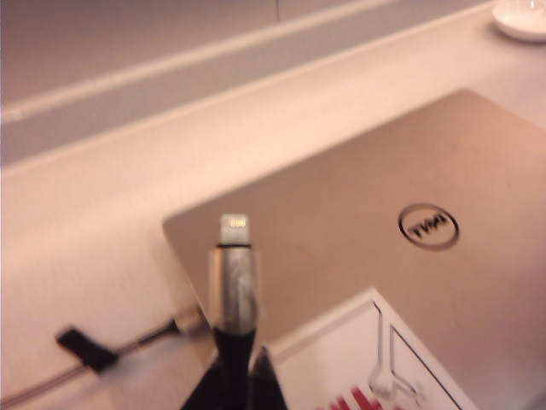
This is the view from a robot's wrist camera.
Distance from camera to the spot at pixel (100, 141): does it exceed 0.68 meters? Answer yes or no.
no
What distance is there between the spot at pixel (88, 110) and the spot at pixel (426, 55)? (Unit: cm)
Roughly 39.0 centimeters.
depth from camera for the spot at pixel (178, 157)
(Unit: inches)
Roughly 14.6 inches.
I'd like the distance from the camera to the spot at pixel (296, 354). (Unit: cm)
Around 21.7 centimeters.
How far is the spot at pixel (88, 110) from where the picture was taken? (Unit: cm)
The spot at pixel (88, 110) sits about 37.8 centimeters away.
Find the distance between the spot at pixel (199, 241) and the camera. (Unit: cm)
The camera is 27.5 centimeters from the spot at pixel (199, 241).
